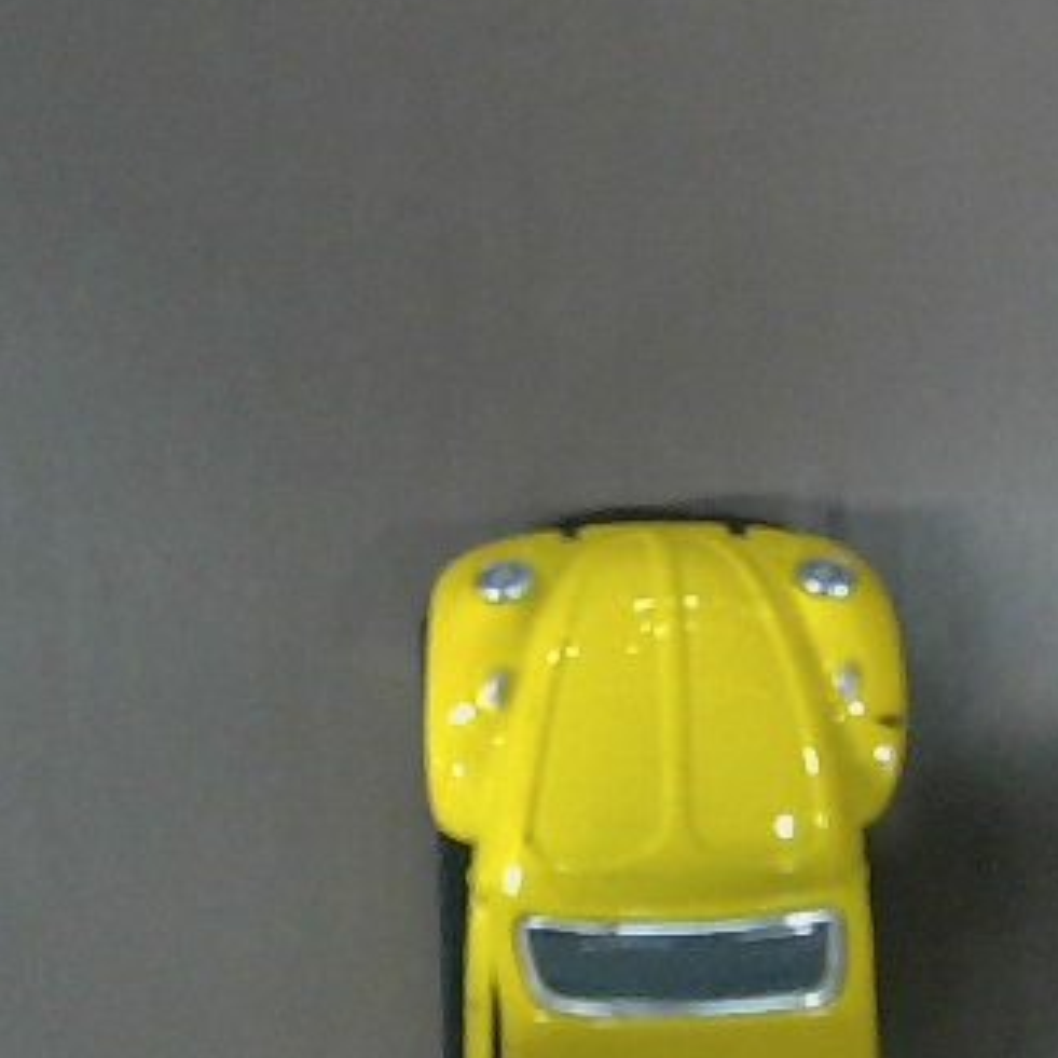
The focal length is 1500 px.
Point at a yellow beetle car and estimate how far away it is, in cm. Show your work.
Location: (664, 700)
Opposite edges: (461, 957), (871, 957)
Size in the image = 871 - 461 = 410 px
True size: about 3.9 cm
Depth = focal length * true size / size in the image = 1500 * 3.9 / 410 = 14.3 cm
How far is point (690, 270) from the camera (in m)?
0.166
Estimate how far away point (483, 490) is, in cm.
16.8
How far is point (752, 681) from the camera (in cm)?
14.1
